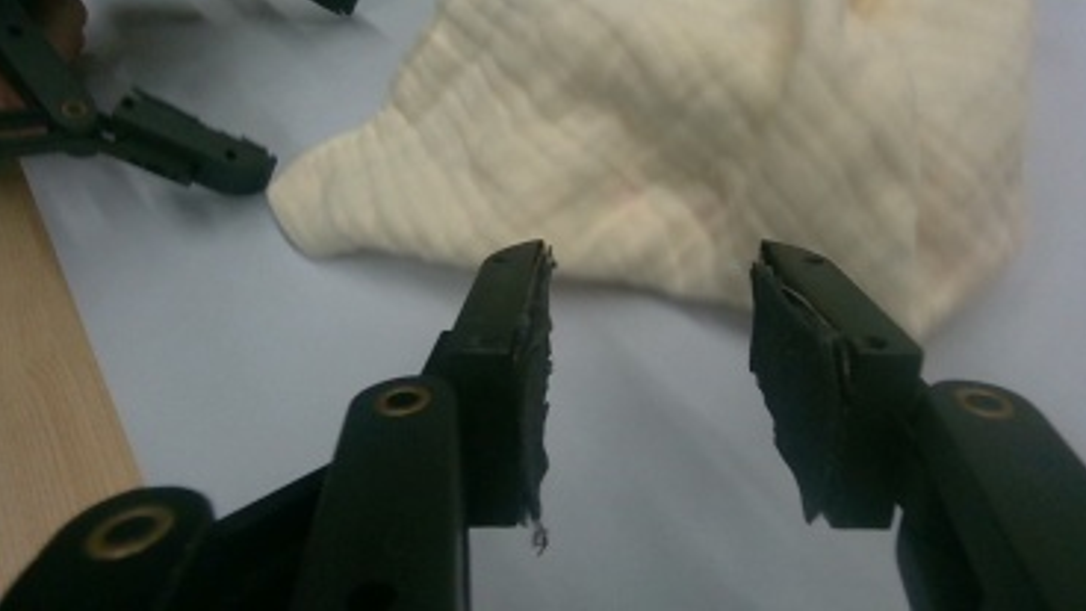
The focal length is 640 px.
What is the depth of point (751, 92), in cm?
12.6
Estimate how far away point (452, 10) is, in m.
0.166
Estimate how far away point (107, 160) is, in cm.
21.8
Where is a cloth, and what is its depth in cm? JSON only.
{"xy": [712, 95], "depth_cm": 13.0}
